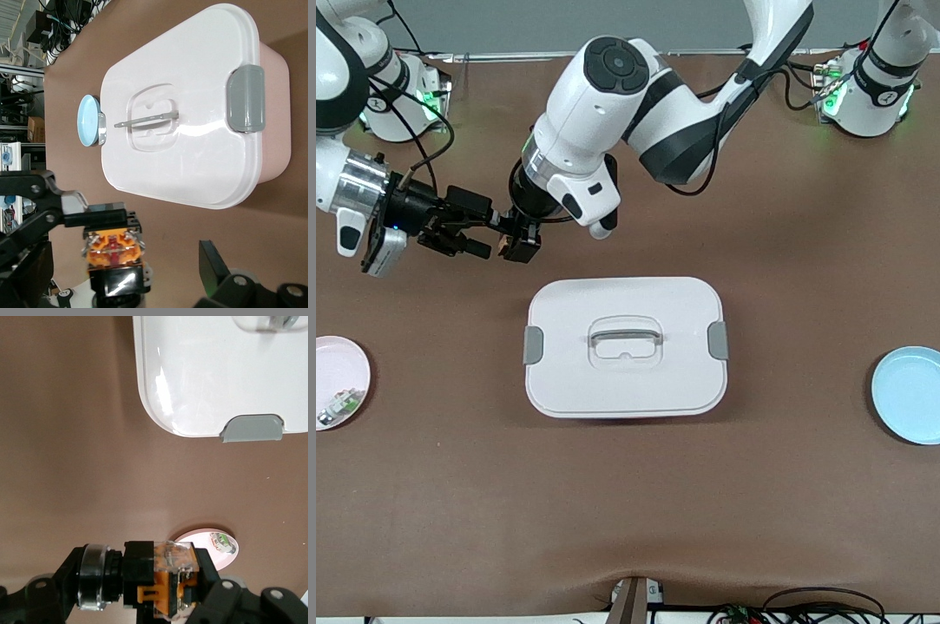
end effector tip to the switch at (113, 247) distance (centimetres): 2.4
